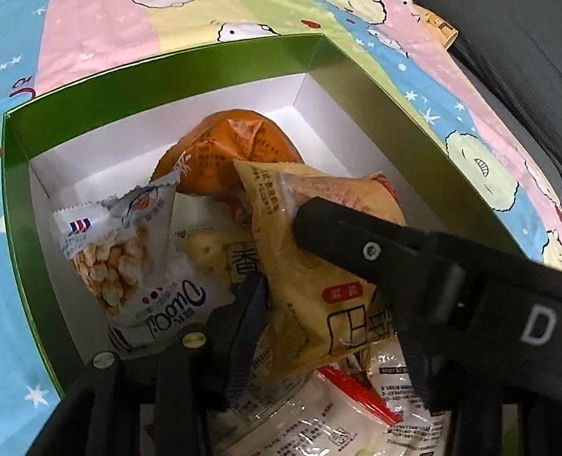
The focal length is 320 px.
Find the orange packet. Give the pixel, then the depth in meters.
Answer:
[232,142], 0.142 meters

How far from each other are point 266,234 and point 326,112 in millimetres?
137

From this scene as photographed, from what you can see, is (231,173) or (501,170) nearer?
(231,173)

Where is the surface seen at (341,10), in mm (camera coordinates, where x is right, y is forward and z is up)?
(81, 391, 328)

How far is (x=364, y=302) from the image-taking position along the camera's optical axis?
10.3cm

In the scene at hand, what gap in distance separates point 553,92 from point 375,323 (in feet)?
2.053

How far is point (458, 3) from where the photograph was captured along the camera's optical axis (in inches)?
16.72

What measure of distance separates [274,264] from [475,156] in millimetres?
313

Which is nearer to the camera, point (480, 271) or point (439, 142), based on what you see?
point (480, 271)

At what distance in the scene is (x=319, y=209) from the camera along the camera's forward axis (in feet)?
0.325

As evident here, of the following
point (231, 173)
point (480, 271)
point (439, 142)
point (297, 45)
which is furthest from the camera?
point (439, 142)

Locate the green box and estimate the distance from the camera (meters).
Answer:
(164, 70), 0.142 meters

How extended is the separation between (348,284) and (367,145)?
0.124 metres

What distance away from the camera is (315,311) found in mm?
100

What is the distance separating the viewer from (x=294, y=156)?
0.501ft

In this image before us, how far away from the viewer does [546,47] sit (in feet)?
1.223

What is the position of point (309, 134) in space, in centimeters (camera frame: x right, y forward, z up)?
(2.0, 22.6, 6.9)

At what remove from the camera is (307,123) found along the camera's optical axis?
0.748 ft

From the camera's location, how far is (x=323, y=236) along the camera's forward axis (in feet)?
0.311
